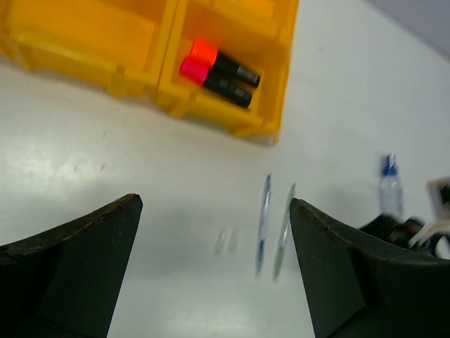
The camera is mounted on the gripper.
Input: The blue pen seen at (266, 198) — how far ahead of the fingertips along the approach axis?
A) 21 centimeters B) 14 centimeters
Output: B)
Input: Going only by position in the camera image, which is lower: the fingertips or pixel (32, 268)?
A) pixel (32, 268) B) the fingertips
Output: A)
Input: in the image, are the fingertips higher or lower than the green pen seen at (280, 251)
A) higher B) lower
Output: A)
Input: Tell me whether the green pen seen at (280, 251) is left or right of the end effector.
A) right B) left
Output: A)
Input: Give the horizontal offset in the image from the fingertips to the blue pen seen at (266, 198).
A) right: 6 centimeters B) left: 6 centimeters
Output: A)
